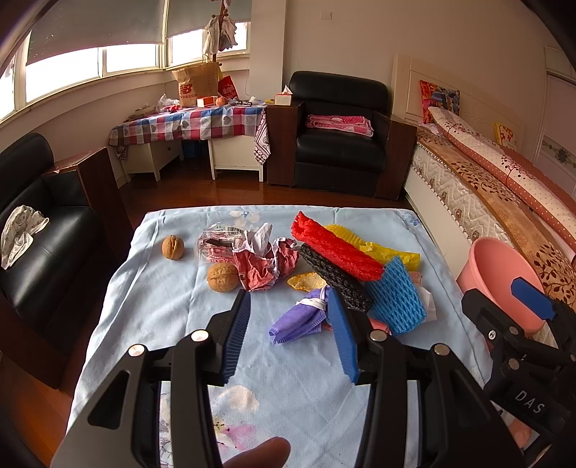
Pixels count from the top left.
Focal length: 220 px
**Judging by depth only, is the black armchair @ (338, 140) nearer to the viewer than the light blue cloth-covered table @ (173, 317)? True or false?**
false

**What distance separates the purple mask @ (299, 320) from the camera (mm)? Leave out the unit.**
206

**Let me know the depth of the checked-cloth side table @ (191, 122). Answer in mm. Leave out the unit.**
1187

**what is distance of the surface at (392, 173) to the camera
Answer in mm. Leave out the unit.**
1269

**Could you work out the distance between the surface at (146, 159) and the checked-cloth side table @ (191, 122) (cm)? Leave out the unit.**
55.5

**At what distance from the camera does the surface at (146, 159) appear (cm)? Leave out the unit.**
140.7

